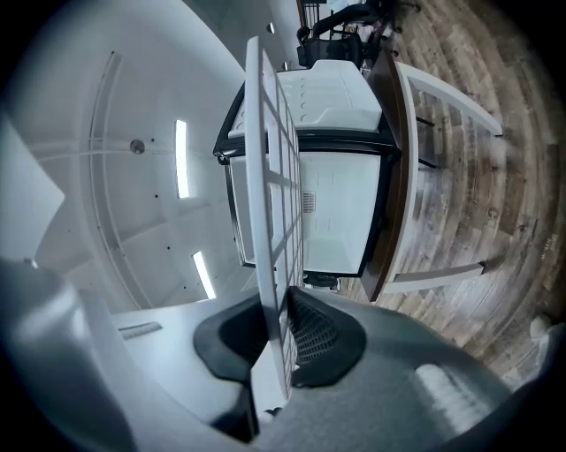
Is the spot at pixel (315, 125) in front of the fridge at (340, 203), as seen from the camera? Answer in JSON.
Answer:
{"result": true}
